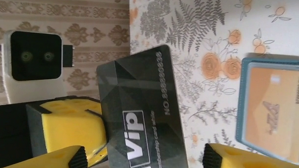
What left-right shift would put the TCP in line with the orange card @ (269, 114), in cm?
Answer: 12.9 right
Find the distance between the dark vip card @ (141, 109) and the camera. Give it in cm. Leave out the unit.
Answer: 9.2
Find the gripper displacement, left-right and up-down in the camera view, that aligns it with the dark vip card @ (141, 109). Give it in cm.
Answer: 0.2 left, then 2.0 up
